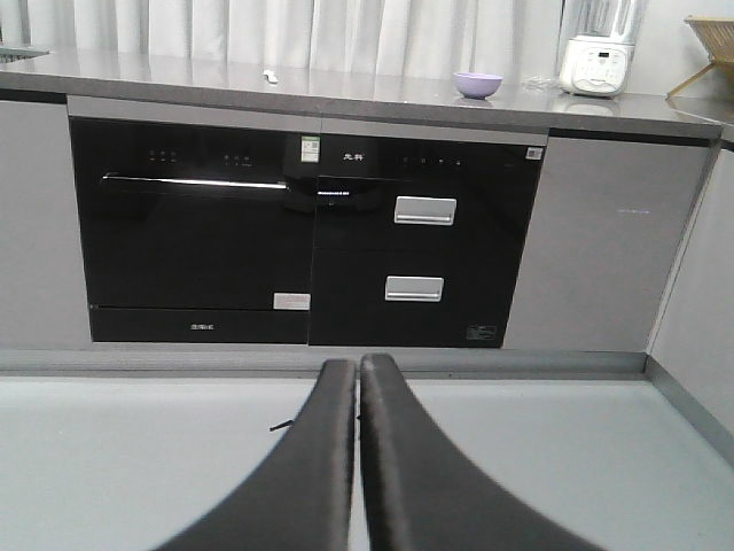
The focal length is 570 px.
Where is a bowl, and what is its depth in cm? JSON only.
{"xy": [475, 85], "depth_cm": 151.8}
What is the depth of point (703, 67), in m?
2.067
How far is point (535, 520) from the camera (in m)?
0.067
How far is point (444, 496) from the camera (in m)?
0.070
